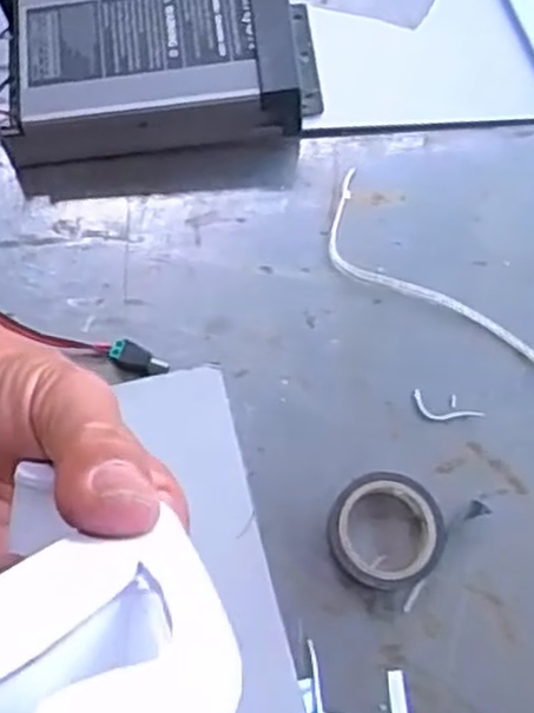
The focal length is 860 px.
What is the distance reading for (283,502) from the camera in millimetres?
460

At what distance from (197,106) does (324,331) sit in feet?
0.483

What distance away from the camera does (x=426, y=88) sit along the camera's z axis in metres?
0.536

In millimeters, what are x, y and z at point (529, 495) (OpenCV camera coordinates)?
(138, 72, 468)

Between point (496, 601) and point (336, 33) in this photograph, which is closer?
point (496, 601)

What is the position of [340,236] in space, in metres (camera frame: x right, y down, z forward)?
(0.043, -0.071, 0.507)

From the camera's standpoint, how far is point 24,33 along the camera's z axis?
0.496 m

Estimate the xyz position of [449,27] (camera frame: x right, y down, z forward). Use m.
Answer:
(0.118, -0.212, 0.551)

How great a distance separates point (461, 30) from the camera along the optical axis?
55.1cm

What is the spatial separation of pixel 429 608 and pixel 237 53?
0.318 m

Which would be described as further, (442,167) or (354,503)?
(442,167)

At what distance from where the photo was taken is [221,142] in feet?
1.707

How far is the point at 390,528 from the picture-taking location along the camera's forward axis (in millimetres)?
459

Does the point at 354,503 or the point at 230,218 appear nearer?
the point at 354,503

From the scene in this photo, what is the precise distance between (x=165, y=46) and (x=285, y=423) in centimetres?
22.7

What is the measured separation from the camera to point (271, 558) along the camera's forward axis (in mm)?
450

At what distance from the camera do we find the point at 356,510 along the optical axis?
457mm

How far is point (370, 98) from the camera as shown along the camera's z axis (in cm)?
53.3

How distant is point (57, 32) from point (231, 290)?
0.185m

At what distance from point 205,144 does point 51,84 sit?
9.9 cm

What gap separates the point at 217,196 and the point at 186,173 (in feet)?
0.079
